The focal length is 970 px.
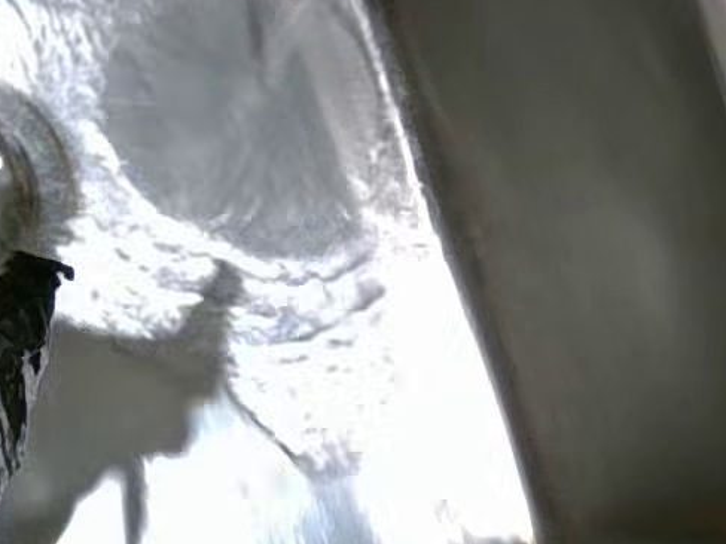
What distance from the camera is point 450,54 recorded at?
18.30 inches

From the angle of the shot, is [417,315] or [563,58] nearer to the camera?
[563,58]

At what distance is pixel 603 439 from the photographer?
17.28 inches

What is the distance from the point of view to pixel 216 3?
1.631 feet

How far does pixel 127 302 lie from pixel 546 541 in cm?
24.4

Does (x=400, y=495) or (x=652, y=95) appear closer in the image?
(x=652, y=95)

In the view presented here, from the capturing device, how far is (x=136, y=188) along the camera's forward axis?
0.47m

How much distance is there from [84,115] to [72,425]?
147 millimetres

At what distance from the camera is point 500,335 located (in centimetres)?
48.8

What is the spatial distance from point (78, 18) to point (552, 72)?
224 millimetres

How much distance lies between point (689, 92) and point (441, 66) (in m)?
0.15

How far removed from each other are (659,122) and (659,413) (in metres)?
0.12

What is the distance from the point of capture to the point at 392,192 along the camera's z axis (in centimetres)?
51.1

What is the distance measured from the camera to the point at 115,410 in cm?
44.8

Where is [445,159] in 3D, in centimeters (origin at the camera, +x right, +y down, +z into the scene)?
(4.1, -5.3, 49.1)

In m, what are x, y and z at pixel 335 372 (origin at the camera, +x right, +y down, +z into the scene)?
(-0.013, 0.051, 0.483)

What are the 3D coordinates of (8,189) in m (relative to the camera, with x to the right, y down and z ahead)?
(-0.164, -0.038, 0.448)

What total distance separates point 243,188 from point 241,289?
0.05m

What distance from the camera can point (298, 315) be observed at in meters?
0.48

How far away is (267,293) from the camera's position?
18.94 inches
